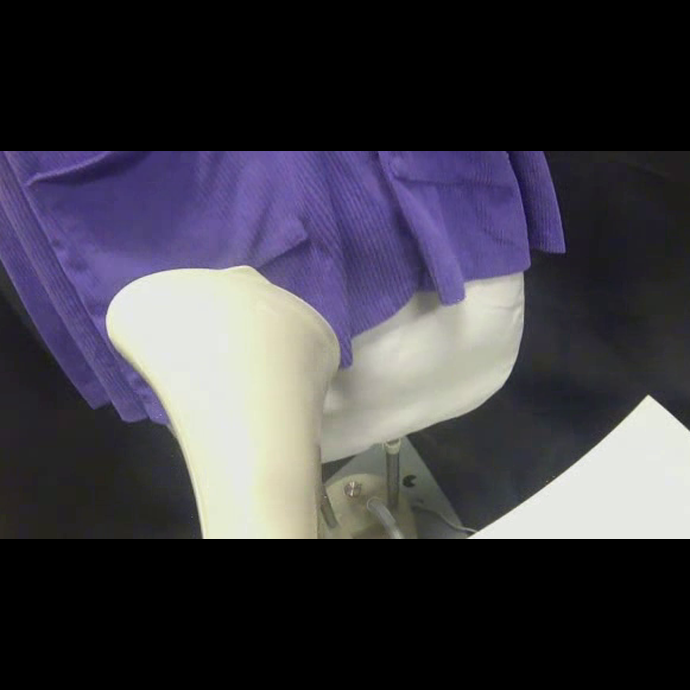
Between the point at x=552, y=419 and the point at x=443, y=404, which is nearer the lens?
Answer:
point at x=443, y=404
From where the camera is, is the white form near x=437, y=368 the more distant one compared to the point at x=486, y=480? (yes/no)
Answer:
no
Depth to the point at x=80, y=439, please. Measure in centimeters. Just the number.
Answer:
30.6
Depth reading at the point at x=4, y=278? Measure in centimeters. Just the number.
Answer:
26.2
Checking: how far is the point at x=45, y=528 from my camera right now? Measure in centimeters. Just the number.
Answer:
20.6
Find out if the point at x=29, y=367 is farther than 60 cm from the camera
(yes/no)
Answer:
no
